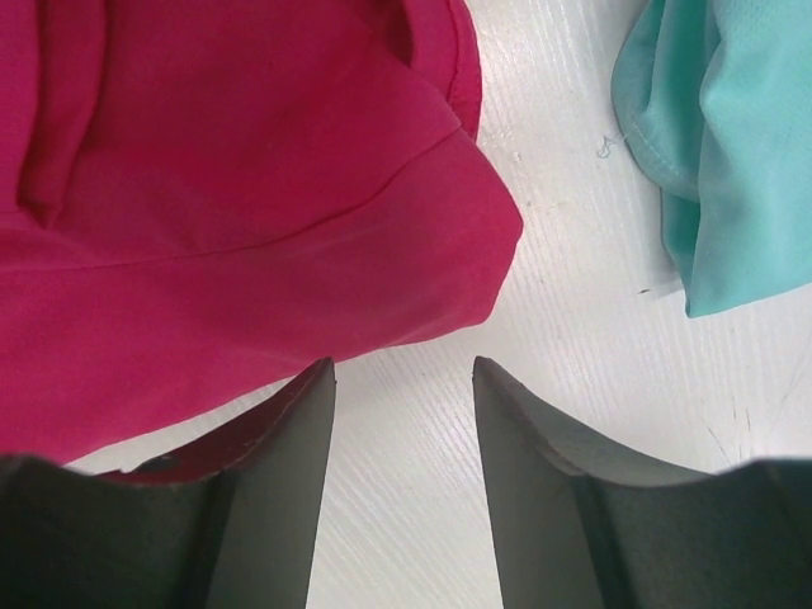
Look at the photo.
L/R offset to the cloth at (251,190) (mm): left: 46
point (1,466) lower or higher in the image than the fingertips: lower
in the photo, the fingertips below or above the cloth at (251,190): below
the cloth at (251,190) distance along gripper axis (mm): 41
